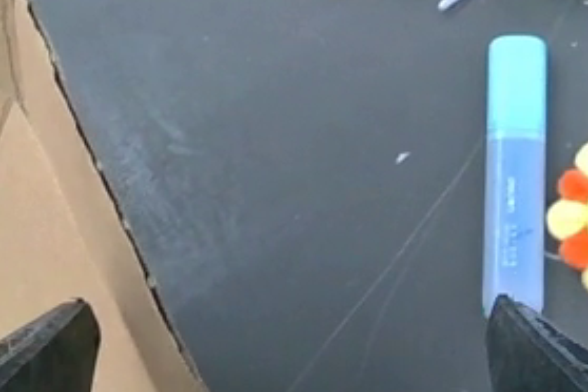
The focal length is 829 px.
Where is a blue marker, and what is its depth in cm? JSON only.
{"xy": [512, 173], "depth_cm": 33.1}
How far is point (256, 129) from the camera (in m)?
0.368
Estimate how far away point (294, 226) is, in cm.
35.4
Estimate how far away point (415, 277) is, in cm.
34.2
